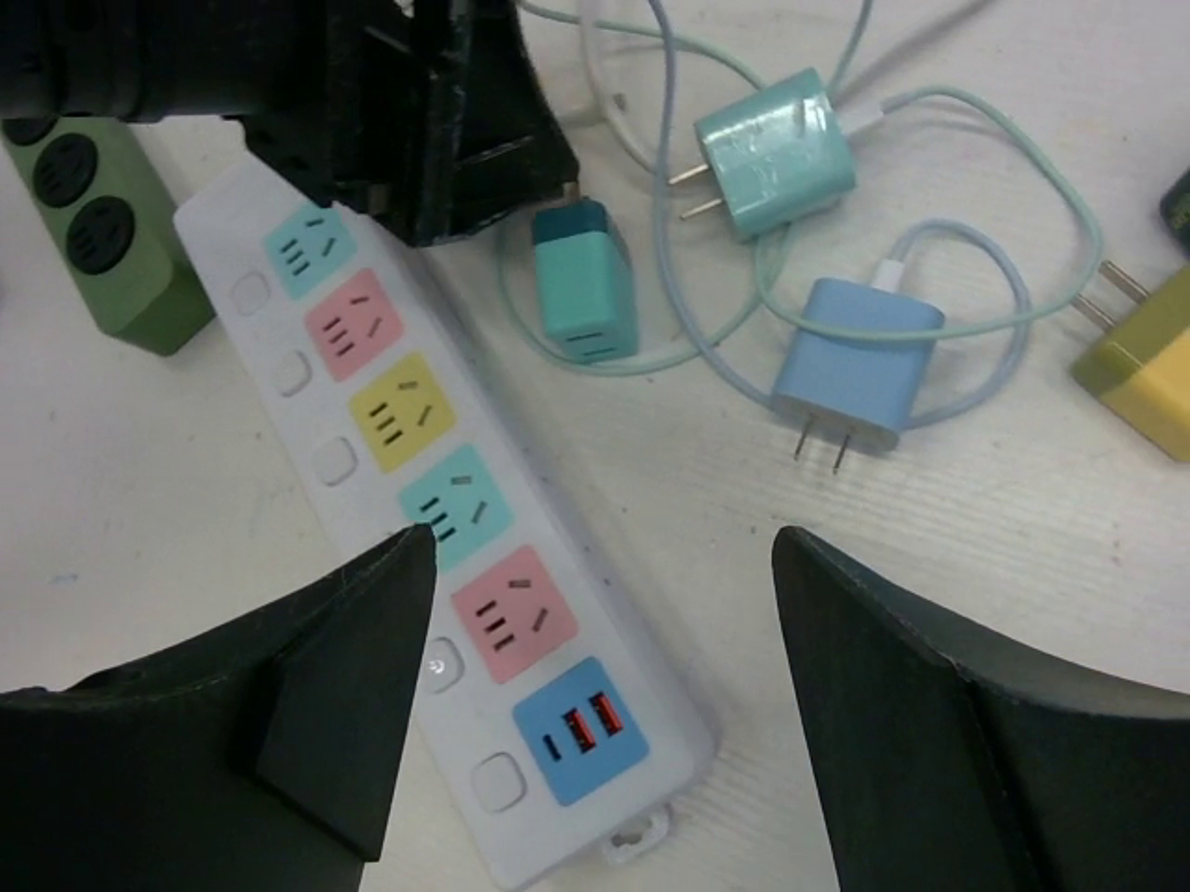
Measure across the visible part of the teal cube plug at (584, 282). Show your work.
Actual size ≈ 5.6 cm
Opposite edges: (574, 200), (594, 361)
Apparent size = √((594 − 574)² + (361 − 200)²) = 162 px
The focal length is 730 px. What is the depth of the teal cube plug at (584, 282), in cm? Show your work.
Depth = focal length × actual size ÷ apparent size = 730 × 5.6 ÷ 162 = 25.2 cm
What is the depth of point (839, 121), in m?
0.23
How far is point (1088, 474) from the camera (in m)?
0.22
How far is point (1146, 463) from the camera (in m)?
0.22
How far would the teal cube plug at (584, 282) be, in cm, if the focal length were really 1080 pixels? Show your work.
Depth = focal length × actual size ÷ apparent size = 1080 × 5.6 ÷ 162 = 37.3 cm
